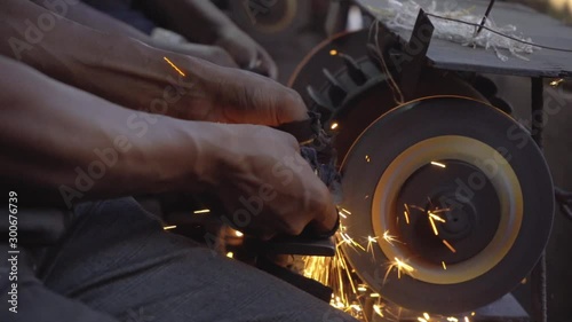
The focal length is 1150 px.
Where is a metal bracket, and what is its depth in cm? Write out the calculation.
Pixel: (415, 54)
Edge pixels: (405, 100), (424, 13)
Apparent size = sqrt((424 - 405)**2 + (100 - 13)**2) = 89 px
Actual size ~ 7.8 cm
Distance from the camera = focal length * actual size / apparent size = 1150 * 7.8 / 89 = 100.8 cm
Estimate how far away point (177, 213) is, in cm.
90.5
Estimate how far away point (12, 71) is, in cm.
72.9
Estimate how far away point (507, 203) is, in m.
1.019
